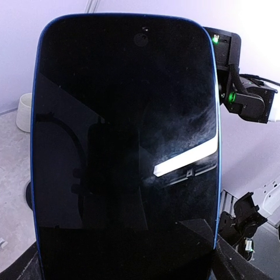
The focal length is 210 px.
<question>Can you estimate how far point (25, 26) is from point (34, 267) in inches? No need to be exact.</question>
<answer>Around 25 inches.</answer>
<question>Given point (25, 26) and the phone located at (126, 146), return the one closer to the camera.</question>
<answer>The phone located at (126, 146).</answer>
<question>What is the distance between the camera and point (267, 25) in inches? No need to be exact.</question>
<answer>Around 18 inches.</answer>
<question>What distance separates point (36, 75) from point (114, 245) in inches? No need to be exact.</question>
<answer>Around 3 inches.</answer>
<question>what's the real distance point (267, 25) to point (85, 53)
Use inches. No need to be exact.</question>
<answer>Around 25 inches.</answer>
